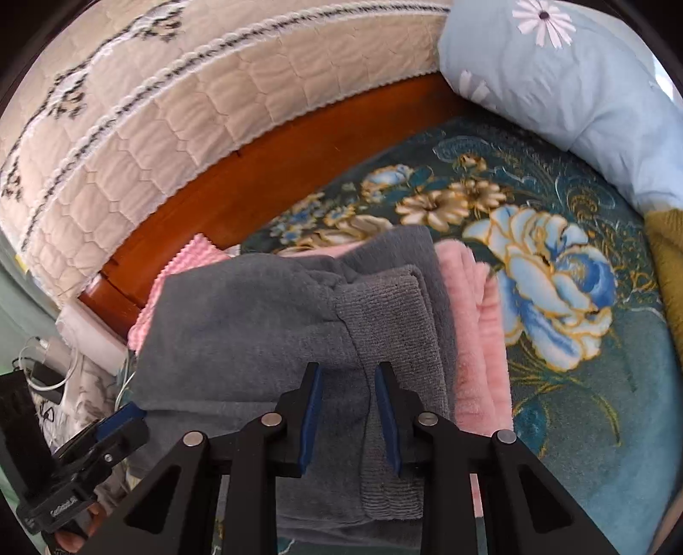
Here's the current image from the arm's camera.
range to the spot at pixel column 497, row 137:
0.36 m.
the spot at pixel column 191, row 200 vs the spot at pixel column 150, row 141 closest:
The spot at pixel column 150, row 141.
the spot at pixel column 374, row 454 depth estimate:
0.09 m.
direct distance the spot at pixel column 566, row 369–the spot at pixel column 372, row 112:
0.48 m.
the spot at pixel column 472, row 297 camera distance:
0.13 m.
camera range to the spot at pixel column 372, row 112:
0.39 m.
